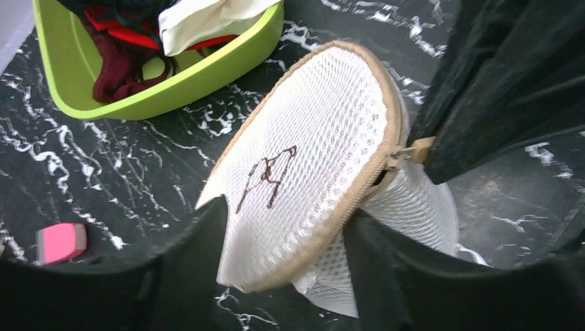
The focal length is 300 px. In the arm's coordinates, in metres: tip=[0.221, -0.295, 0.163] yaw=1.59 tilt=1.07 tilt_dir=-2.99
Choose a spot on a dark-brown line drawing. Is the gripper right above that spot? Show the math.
Dark-brown line drawing: at (289, 153)
Going straight down, the gripper lands at: (283, 205)
Error right in the picture ≈ 0.004 m
Error up in the picture ≈ 0.027 m
Picture right, in the arm's axes = (cos(yaw), sin(yaw)) = (cos(1.59), sin(1.59)) = (-0.019, 1.000)
Picture up, in the arm's axes = (-sin(yaw), cos(yaw)) = (-1.000, -0.019)
Move = error right · picture right + error up · picture up = 0.004 · (-0.019, 1.000) + 0.027 · (-1.000, -0.019) = (-0.027, 0.003) m
New position = tip + move = (0.221, -0.295) + (-0.027, 0.003) = (0.194, -0.292) m
Length of the move = √((-0.027)² + 0.003²) = 0.027 m
Lined up (within 0.02 m)? 0.027 ≥ 0.02, so no
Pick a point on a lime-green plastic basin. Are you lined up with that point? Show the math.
Lime-green plastic basin: at (72, 60)
Going straight down, the gripper lands at: (283, 205)
Error right in the picture ≈ -0.289 m
Error up in the picture ≈ 0.181 m
Picture right, in the arm's axes = (cos(yaw), sin(yaw)) = (cos(1.59), sin(1.59)) = (-0.019, 1.000)
Picture up, in the arm's axes = (-sin(yaw), cos(yaw)) = (-1.000, -0.019)
Move = error right · picture right + error up · picture up = -0.289 · (-0.019, 1.000) + 0.181 · (-1.000, -0.019) = (-0.176, -0.292) m
New position = tip + move = (0.221, -0.295) + (-0.176, -0.292) = (0.045, -0.587) m
Length of the move = √((-0.176)² + (-0.292)²) = 0.341 m
Lined up (within 0.02 m)? 0.341 ≥ 0.02, so no
